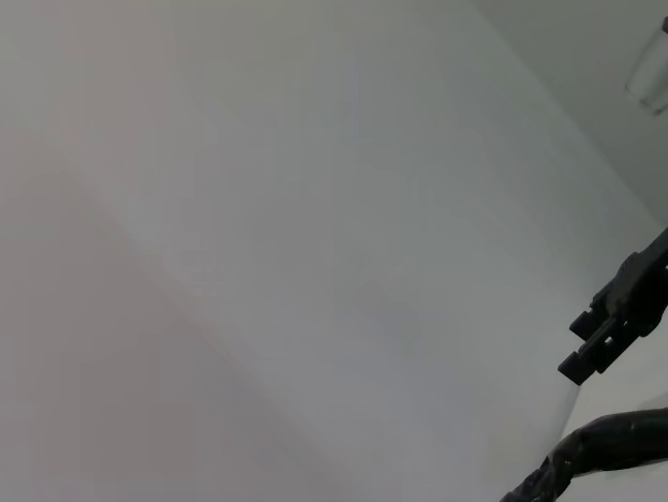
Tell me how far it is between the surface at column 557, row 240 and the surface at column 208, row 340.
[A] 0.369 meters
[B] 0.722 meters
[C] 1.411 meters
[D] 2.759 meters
A

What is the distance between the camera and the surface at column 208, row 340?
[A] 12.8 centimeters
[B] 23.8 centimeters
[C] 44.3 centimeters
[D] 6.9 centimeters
C

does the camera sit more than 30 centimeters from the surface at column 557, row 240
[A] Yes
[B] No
A

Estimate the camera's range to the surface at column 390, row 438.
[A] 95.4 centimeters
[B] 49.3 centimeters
B

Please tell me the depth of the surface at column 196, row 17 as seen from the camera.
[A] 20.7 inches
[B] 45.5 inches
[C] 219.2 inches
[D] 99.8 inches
A

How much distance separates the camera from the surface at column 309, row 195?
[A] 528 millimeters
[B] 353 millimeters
A

